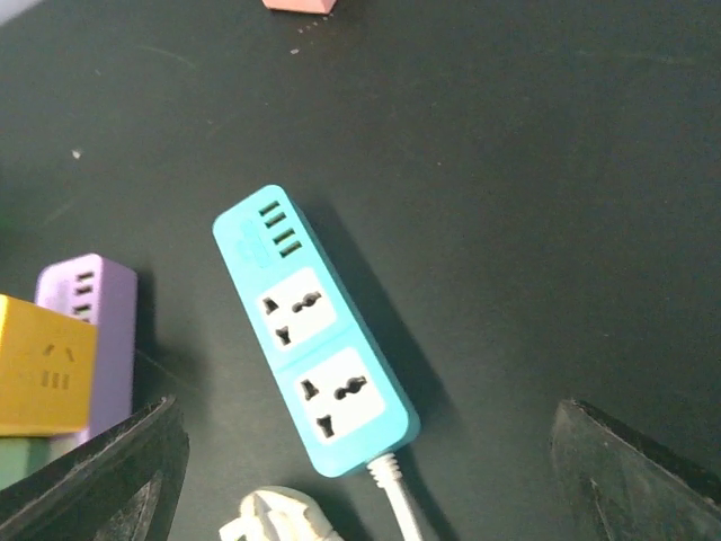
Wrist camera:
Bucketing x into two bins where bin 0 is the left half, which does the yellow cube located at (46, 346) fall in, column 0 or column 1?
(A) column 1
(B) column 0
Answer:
(B)
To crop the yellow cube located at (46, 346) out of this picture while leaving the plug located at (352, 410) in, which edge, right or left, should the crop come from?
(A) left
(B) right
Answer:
(A)
